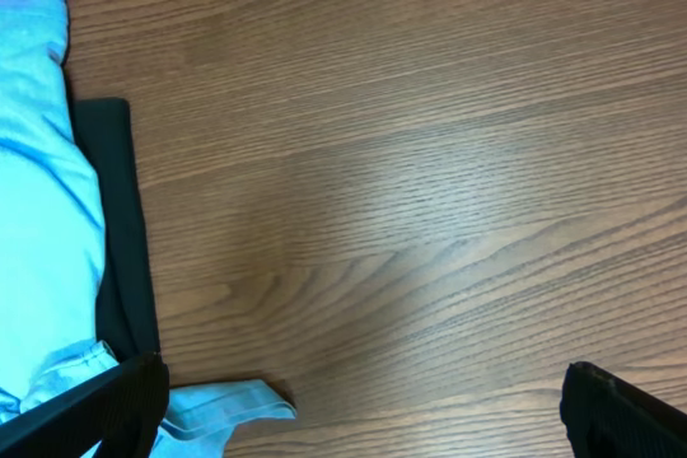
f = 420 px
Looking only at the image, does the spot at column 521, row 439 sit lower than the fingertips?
yes

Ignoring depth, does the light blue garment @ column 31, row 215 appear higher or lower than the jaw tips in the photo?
higher

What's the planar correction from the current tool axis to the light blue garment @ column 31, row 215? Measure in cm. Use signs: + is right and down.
[-24.8, 5.1]

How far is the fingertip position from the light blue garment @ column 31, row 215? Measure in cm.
32.5

